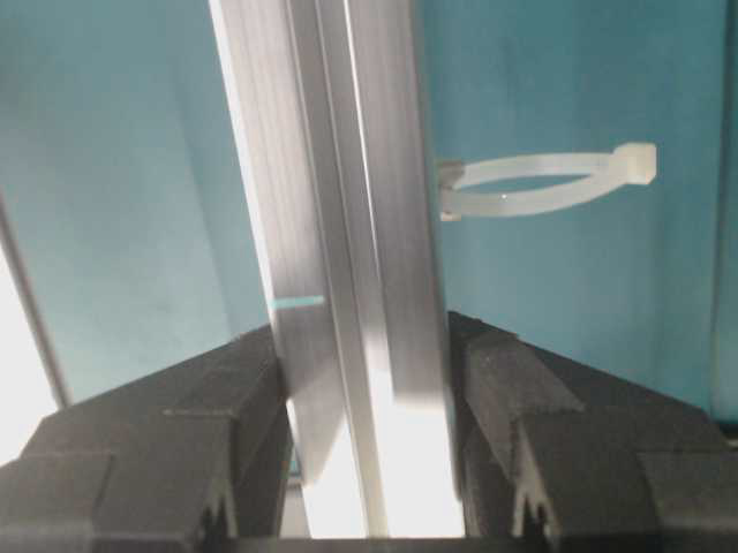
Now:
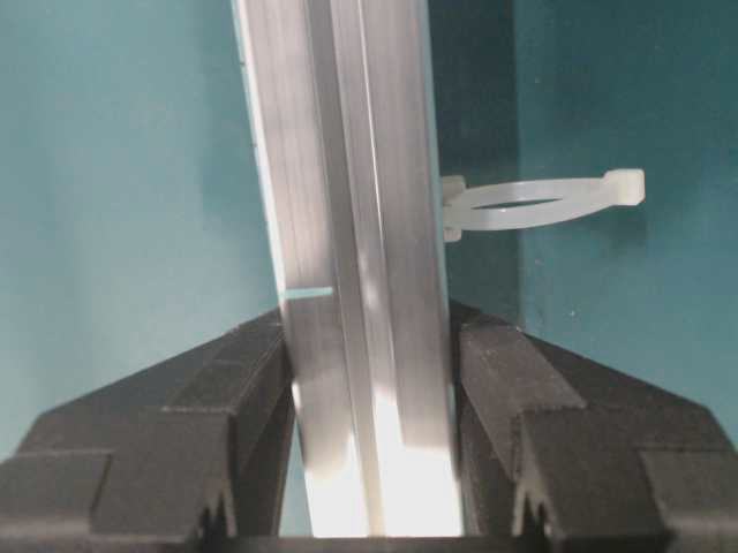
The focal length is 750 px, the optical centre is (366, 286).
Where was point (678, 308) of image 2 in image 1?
[572, 98]
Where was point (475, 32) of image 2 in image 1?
out of view
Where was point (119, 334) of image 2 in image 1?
hidden
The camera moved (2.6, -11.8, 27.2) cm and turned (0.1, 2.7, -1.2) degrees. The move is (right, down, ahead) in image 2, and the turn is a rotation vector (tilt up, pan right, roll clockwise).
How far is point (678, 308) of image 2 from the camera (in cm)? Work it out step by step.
Same point in image 1: (572, 98)
Lens distortion: small
With the camera's turn undone = (572, 98) rotated by (-0.1, -2.7, 1.2) degrees = (538, 106)
Shift in y = 106 − 308 = -202 px
Pixels from centre = 106 − 286 = -180 px
Depth = (focal length × move down − pixels from centre × move ahead) ÷ shift = (750 × (-11.8) − (-180) × 27.2) ÷ (-202) = (-8850 − (-4896)) ÷ (-202) = -3954 ÷ (-202) = 19.6 cm
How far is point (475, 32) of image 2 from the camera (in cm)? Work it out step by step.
Same point in image 1: out of view, so can't triangulate
Depth by eye ≈ 16.9 cm
